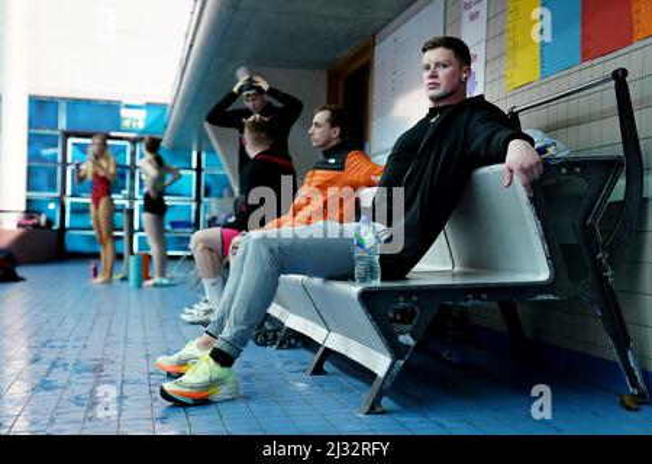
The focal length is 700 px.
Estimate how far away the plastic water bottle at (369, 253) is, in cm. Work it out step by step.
Opposite edges: (367, 214), (367, 283)
True span across the line of sight ≈ 24.3 cm
Apparent span = 283 - 214 = 69 px
Depth = focal length · true span / apparent span = 700 · 24.3 / 69 = 246.5 cm
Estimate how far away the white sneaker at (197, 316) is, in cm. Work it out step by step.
Opposite edges: (180, 318), (214, 311)
True span across the line of sight ≈ 21.5 cm
Apparent span = √((214 - 180)² + (318 - 311)²) = 35 px
Depth = focal length · true span / apparent span = 700 · 21.5 / 35 = 430.0 cm
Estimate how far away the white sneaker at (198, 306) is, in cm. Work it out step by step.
Opposite edges: (184, 313), (208, 300)
True span across the line of sight ≈ 17.7 cm
Apparent span = √((208 - 184)² + (313 - 300)²) = 27 px
Depth = focal length · true span / apparent span = 700 · 17.7 / 27 = 458.9 cm
